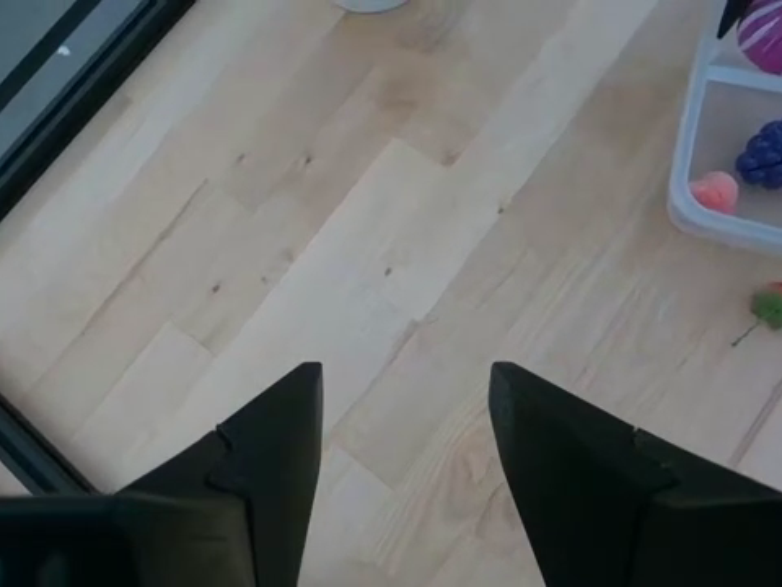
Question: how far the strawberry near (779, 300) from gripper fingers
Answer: 0.293 m.

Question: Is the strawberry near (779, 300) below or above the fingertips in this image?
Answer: Above.

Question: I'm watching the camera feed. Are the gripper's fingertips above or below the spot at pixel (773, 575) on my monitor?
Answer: Above.

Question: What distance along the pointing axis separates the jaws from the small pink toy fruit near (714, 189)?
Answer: 0.211 m.

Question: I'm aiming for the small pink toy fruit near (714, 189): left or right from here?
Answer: Right.

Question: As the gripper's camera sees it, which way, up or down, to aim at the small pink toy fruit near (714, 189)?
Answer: Up.

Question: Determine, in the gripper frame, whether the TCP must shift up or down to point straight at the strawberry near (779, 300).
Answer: Down.

